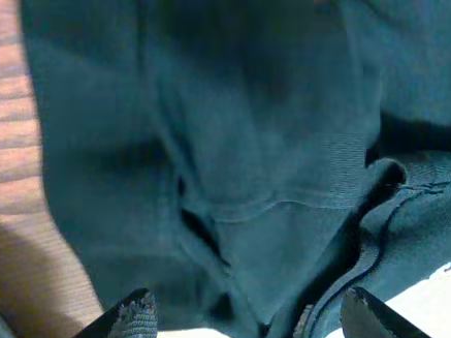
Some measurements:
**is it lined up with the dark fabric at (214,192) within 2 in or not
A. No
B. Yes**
B.

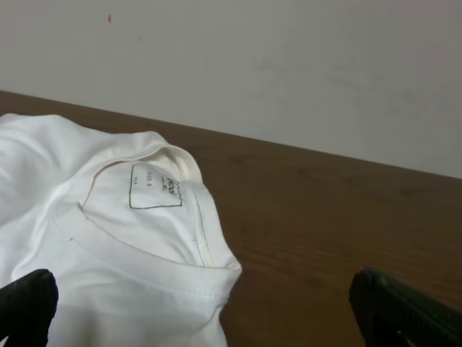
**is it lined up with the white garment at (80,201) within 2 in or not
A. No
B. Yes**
A.

